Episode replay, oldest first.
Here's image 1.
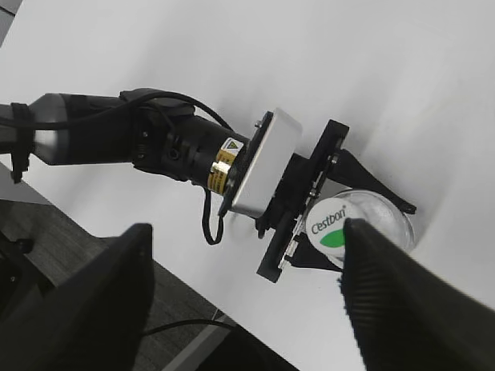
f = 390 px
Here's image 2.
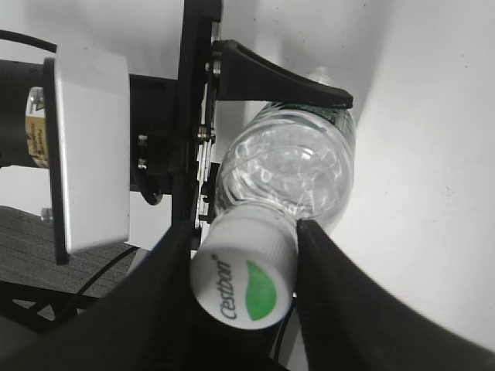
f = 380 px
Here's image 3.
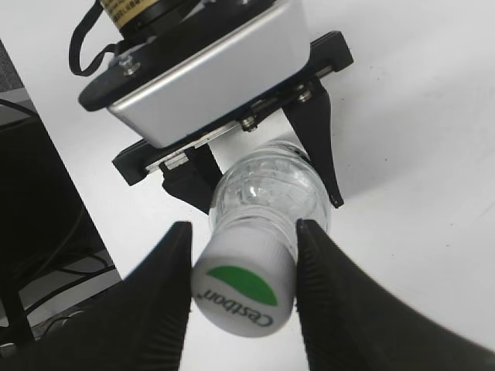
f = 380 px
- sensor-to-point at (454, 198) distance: 10.6 inches
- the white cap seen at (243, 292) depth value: 4.3 inches
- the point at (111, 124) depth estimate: 11.9 inches
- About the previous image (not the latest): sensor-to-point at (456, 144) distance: 9.5 inches
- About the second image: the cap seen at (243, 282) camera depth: 4.3 inches
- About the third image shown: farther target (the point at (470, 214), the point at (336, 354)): The point at (470, 214)
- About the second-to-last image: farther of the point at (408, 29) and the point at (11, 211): The point at (11, 211)
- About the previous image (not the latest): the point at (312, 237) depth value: 4.1 inches
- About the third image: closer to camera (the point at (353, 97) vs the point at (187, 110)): The point at (187, 110)
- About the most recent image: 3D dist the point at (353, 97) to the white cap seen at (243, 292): 7.8 inches
